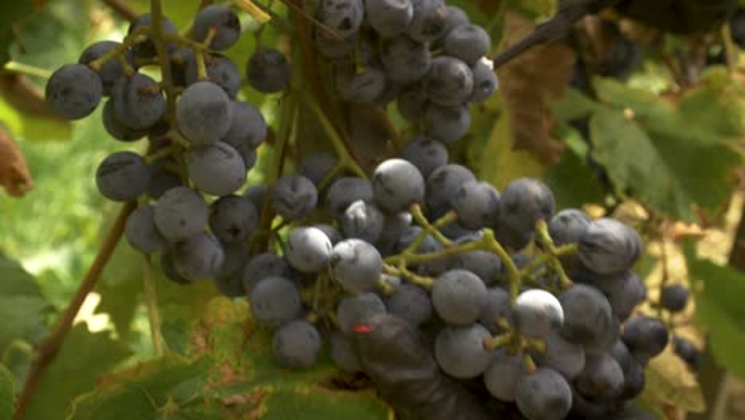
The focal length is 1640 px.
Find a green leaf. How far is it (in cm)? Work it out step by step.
Pixel: (661, 166)
Edges: (591, 136), (728, 194)
Size in pixels = √((728 - 591)² + (194 - 136)²) = 149 px
Actual size ≈ 5.3 cm
Depth = focal length × actual size / size in pixels = 1640 × 5.3 / 149 = 58.3 cm
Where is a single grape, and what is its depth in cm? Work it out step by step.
Pixel: (462, 350)
Edges: (435, 339), (491, 361)
Size in pixels = √((491 - 435)² + (361 - 339)²) = 60 px
Actual size ≈ 1.5 cm
Depth = focal length × actual size / size in pixels = 1640 × 1.5 / 60 = 41.0 cm
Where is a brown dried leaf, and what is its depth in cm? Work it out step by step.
Pixel: (534, 89)
Edges: (529, 19), (542, 161)
Size in pixels = √((542 - 529)² + (161 - 19)²) = 143 px
Actual size ≈ 4.8 cm
Depth = focal length × actual size / size in pixels = 1640 × 4.8 / 143 = 55.0 cm
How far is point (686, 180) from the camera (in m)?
0.582
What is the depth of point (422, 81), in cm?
45.1
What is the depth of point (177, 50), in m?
0.431
